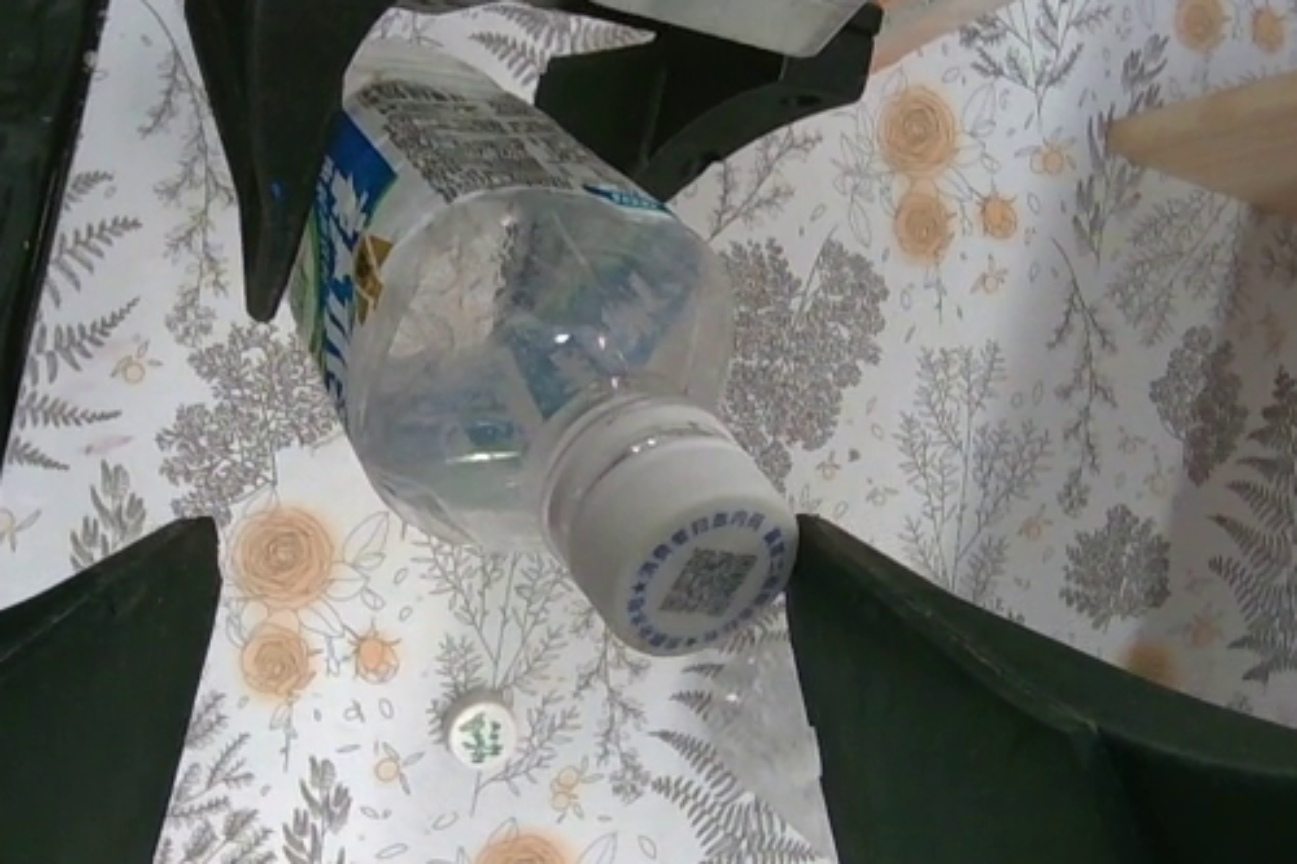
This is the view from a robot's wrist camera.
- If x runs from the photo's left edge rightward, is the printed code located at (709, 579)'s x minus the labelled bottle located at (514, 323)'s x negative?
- No
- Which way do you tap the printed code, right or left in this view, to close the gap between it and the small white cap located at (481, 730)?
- Left
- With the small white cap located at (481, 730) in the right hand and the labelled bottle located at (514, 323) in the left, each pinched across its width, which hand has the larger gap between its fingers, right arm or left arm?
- Left arm
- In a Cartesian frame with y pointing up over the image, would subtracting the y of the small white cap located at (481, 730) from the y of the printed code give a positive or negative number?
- Positive
